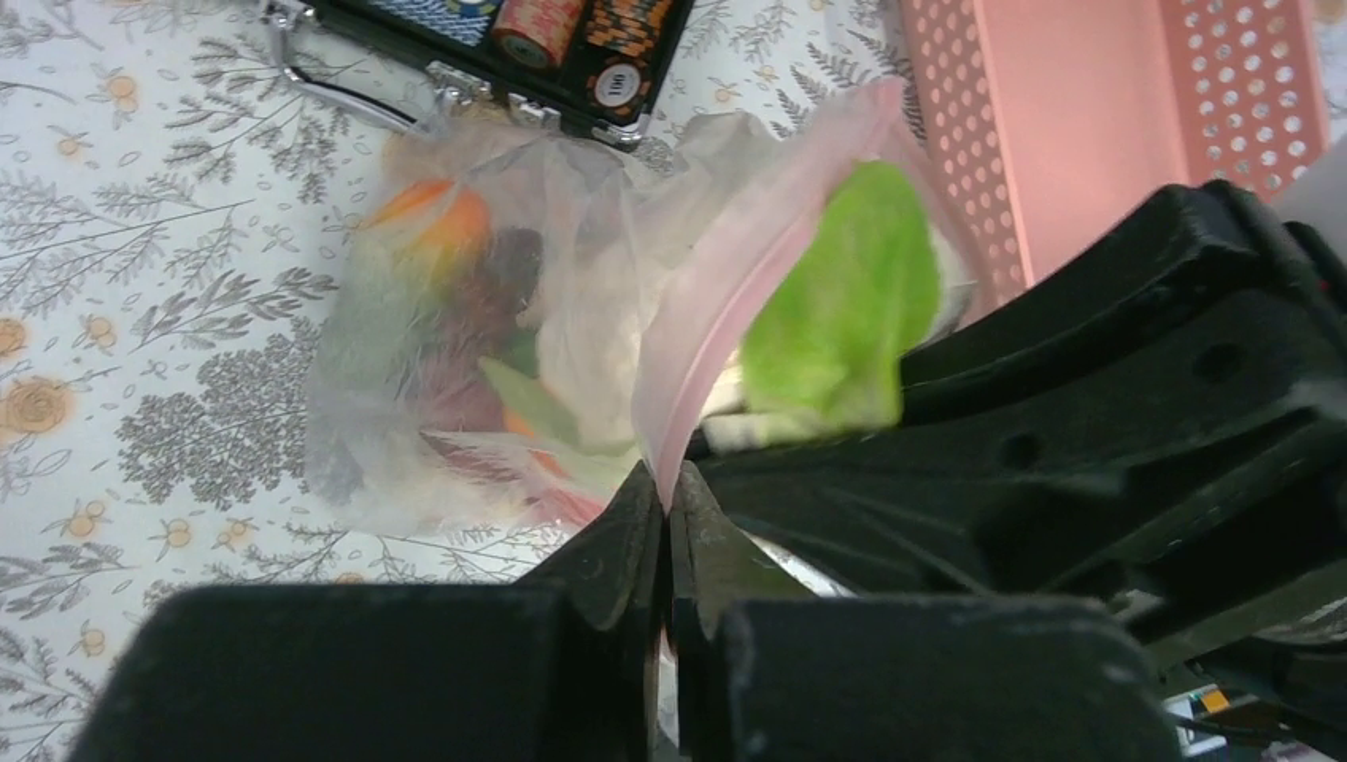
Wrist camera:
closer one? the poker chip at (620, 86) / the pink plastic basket The poker chip
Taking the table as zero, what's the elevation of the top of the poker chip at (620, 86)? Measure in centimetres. Approximately 3 cm
